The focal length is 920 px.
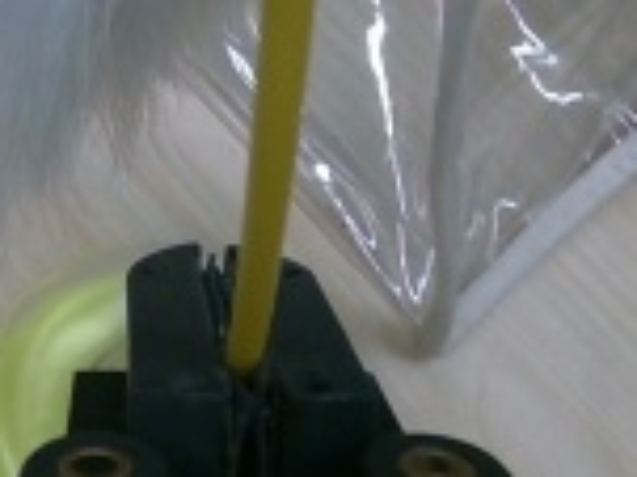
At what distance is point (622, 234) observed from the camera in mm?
322

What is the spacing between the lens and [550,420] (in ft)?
0.990

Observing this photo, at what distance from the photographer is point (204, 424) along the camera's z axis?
82 mm

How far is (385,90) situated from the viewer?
0.315m

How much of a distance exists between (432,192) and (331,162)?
3.3 centimetres

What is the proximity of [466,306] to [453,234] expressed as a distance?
23 mm

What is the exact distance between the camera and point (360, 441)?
0.268ft

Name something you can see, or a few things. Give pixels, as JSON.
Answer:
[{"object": "yellow wand", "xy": [280, 56]}]

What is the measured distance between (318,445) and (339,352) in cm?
1.1

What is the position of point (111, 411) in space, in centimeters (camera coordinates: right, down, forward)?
(-2.1, 1.8, 9.1)

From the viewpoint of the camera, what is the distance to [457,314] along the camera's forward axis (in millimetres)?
299

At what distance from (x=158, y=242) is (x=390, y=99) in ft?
0.300

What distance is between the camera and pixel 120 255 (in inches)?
10.99

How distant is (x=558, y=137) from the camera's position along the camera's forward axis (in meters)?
0.323

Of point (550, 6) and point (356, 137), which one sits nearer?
point (356, 137)

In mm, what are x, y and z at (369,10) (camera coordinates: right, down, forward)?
(15, -76, 320)

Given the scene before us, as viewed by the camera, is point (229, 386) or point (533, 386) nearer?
point (229, 386)
